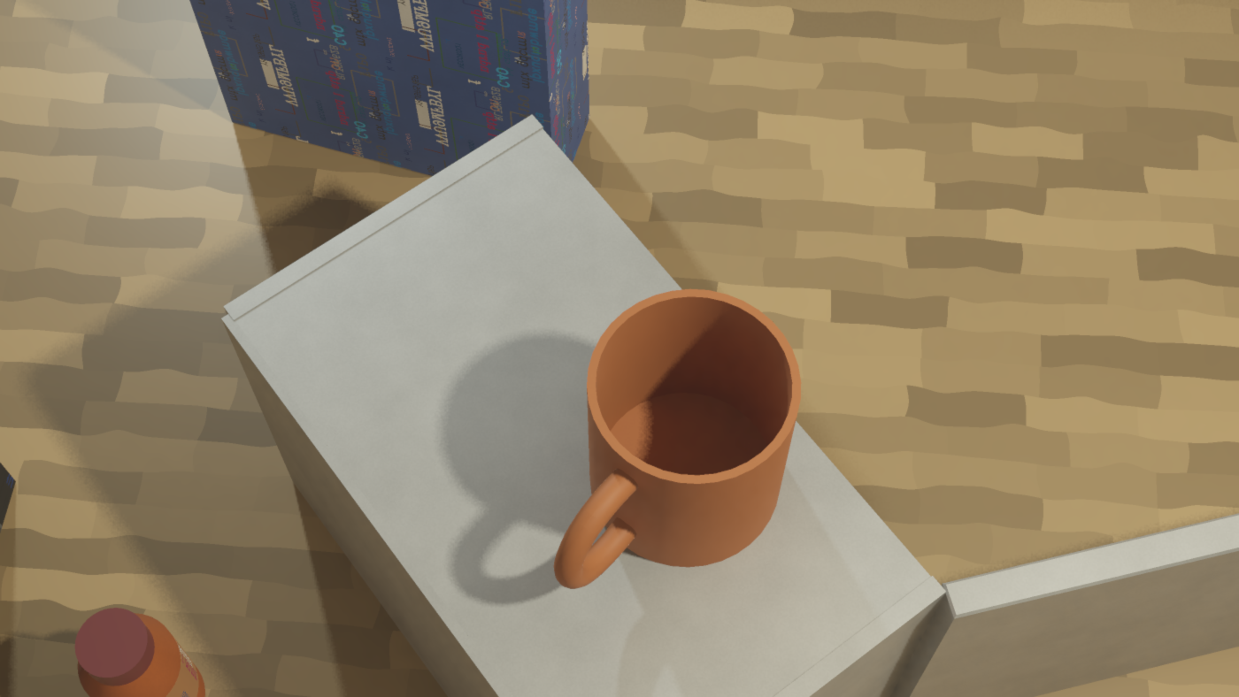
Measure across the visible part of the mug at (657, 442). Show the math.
True size ≈ 6.8 cm
Edges: (588, 430), (785, 465)
Apparent size = √((785 − 588)² + (465 − 430)²) = 200 px
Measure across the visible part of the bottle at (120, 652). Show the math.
True size ≈ 4.9 cm
Edges: (75, 652), (185, 652)
Apparent size = 185 − 75 = 110 px
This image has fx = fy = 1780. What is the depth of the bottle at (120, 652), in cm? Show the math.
Depth = focal length × true size ÷ apparent size = 1780 × 4.9 ÷ 110 = 79.3 cm
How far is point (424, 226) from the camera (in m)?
0.727
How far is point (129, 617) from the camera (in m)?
0.746
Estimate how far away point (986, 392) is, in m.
0.888
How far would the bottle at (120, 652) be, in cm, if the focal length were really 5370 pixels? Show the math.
Depth = focal length × true size ÷ apparent size = 5370 × 4.9 ÷ 110 = 239.2 cm
